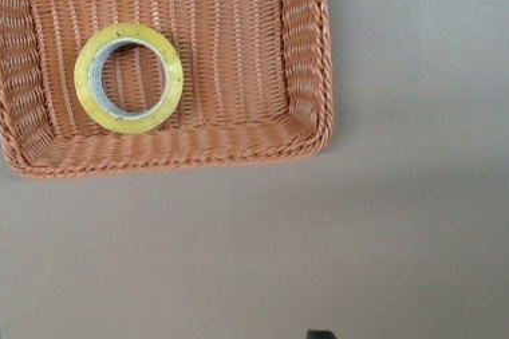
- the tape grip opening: 112 millimetres
